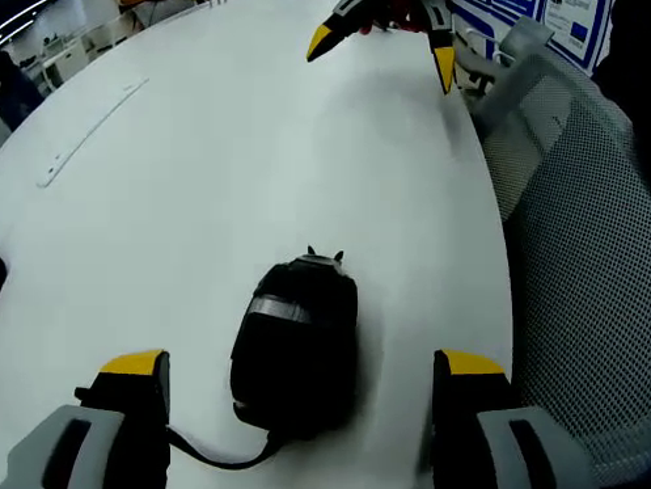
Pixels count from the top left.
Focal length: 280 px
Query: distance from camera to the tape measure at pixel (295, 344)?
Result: 93 millimetres.
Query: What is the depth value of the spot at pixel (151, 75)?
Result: 426 millimetres.
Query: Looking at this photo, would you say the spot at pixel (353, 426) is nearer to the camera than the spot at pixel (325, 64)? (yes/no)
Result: Yes.
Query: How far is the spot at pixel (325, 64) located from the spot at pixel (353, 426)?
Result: 490 millimetres.
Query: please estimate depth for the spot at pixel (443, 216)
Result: 238 millimetres.
